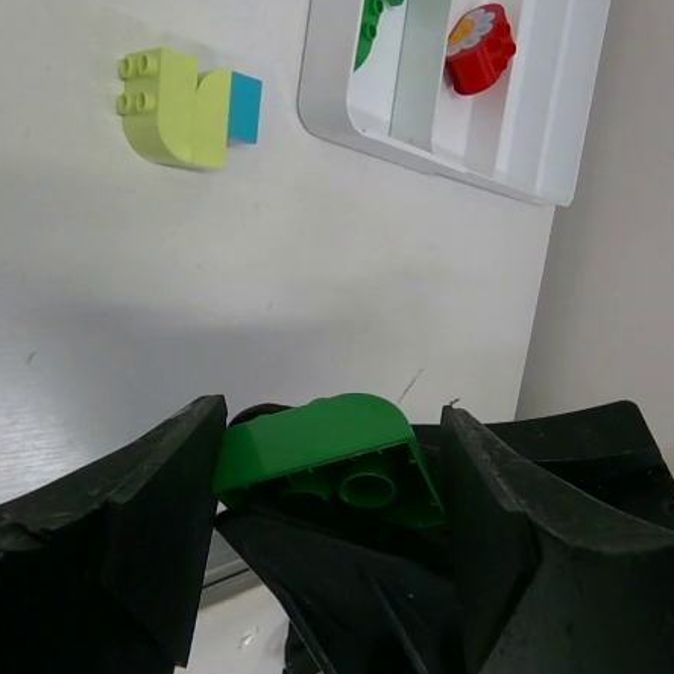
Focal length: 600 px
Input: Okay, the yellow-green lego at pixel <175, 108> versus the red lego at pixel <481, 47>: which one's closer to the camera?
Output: In this photo, of the yellow-green lego at pixel <175, 108> and the red lego at pixel <481, 47>, the one closer to the camera is the yellow-green lego.
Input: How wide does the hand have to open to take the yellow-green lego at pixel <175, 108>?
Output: The width of the yellow-green lego at pixel <175, 108> is 2.0in.
